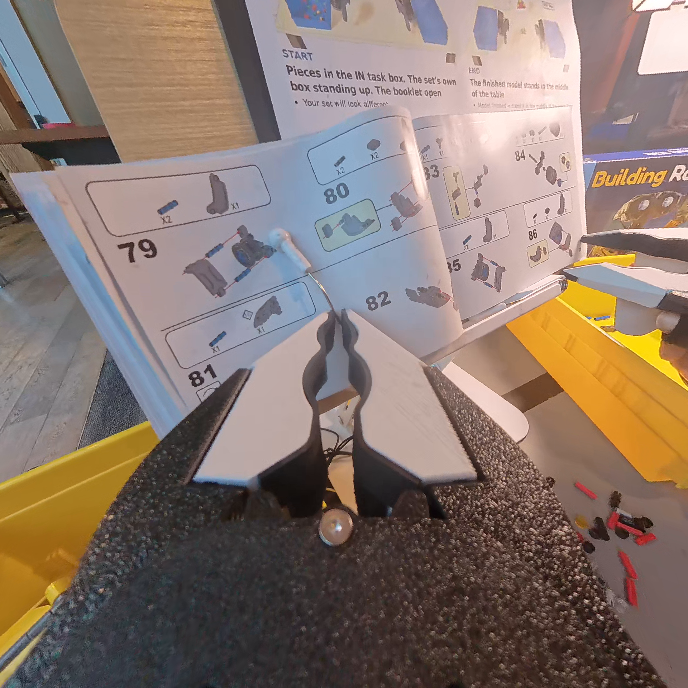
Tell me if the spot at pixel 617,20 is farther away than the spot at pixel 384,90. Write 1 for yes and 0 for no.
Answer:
1
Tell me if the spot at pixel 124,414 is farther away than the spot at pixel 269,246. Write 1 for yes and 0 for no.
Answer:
1
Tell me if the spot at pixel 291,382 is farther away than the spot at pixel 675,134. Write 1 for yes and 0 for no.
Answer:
0
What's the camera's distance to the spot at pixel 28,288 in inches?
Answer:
approx. 100.1 in
